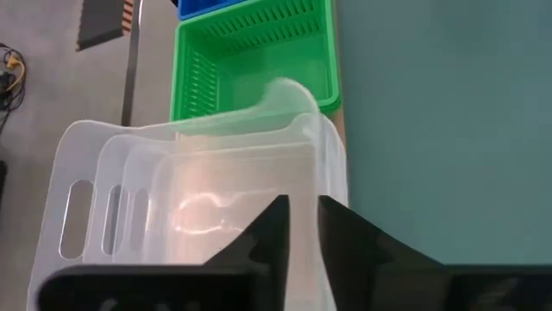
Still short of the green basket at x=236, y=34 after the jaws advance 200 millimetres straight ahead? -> Yes
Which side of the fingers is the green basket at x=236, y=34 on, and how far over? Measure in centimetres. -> To be in line with the green basket at x=236, y=34, the fingertips should slide 5.9 centimetres left.
